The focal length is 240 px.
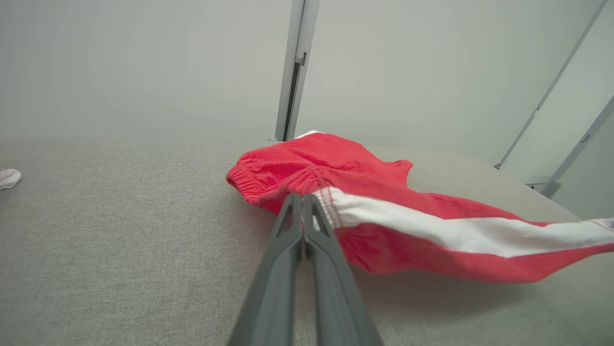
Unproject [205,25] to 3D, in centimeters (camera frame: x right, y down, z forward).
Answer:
(-25.0, -38.6, 55.6)

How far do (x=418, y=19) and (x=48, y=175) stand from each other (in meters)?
0.890

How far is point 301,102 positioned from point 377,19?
1.015 ft

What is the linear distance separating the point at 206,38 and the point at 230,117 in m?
0.207

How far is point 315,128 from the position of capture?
0.786m

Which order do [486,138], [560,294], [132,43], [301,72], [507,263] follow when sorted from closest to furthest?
[507,263]
[560,294]
[132,43]
[301,72]
[486,138]

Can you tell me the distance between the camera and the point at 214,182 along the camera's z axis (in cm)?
29.3

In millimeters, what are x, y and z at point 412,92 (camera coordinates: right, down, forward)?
(363, -320, 805)

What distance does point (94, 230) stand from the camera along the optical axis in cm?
20.0

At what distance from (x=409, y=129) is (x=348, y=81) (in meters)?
0.329

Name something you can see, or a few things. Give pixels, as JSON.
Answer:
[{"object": "garment", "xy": [383, 211]}]

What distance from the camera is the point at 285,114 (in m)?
0.750

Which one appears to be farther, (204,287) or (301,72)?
(301,72)

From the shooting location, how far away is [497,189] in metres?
0.481

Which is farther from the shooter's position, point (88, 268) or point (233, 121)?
point (233, 121)

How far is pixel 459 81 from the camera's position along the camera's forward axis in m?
0.828

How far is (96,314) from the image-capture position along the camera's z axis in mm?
151

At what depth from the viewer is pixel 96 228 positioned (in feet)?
0.667
